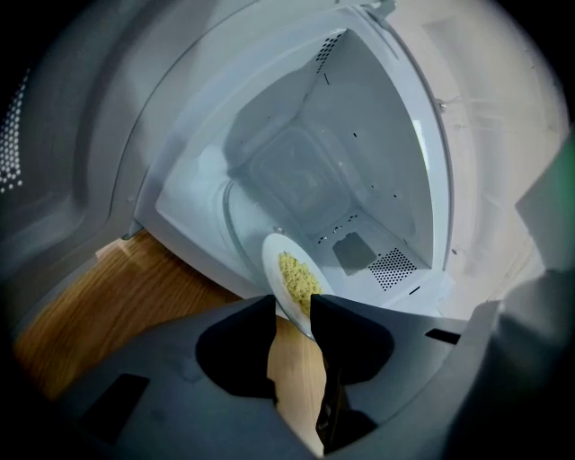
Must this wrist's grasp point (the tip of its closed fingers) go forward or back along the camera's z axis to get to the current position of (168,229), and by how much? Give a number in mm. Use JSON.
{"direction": "back", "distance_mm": 26}

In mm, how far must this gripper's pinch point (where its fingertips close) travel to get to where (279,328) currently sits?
89

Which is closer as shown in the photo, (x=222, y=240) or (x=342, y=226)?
(x=222, y=240)

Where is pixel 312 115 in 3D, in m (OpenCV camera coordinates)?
(0.042, -0.210, 0.202)

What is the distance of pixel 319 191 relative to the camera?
1.067 ft

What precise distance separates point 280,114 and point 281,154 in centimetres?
8.8

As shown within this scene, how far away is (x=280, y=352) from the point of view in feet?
0.429

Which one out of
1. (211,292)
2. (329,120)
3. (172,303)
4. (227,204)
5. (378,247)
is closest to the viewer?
(172,303)

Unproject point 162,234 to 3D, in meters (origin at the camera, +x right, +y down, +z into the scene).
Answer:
(-0.100, 0.004, 0.084)

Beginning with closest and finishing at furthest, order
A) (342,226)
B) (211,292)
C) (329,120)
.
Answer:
1. (211,292)
2. (329,120)
3. (342,226)

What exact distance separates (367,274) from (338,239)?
0.420ft

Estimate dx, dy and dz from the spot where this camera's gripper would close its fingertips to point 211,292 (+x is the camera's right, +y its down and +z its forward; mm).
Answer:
(-85, 9, 8)

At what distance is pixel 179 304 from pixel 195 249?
0.051 meters

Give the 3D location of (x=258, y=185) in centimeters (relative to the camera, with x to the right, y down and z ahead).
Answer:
(-6.9, -10.0, 29.2)

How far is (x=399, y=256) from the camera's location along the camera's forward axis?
0.196m

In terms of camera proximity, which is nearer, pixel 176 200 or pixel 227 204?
pixel 176 200

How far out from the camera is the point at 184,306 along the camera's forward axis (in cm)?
9.0

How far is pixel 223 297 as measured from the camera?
12.4 centimetres

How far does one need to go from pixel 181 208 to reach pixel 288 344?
0.650 feet

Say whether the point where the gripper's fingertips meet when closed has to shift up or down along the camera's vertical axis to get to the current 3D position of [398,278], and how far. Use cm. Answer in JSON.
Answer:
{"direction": "down", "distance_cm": 2.2}

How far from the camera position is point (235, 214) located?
142 millimetres

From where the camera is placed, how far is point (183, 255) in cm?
9.5

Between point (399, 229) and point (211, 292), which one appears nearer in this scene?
point (211, 292)

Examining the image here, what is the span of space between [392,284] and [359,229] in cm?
15.5

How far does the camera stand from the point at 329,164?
293 mm

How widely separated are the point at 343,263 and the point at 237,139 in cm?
30.1

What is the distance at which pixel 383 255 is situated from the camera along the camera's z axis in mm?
219
